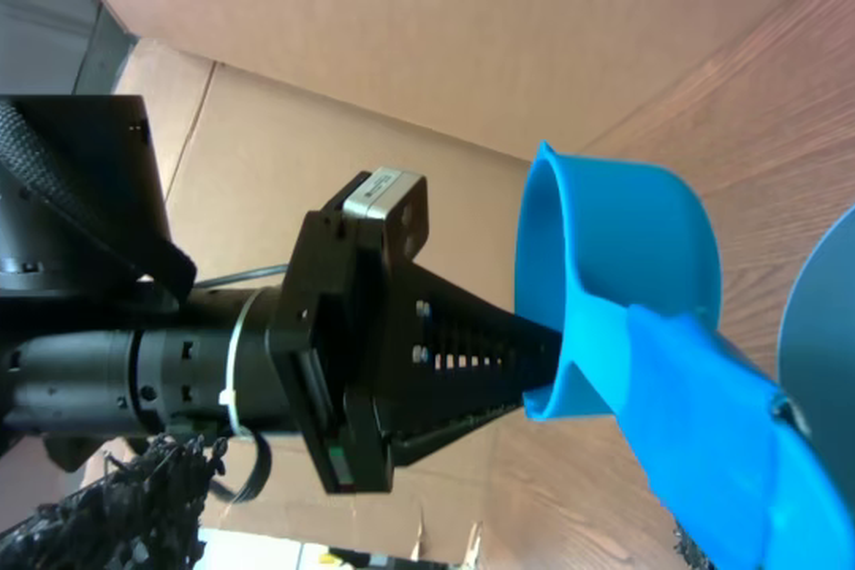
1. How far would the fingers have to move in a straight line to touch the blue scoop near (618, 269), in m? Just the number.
0.065
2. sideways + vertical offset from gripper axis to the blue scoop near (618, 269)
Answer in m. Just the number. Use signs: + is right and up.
(0.041, 0.021)
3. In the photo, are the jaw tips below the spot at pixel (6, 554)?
no
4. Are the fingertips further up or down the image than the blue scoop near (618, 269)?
down
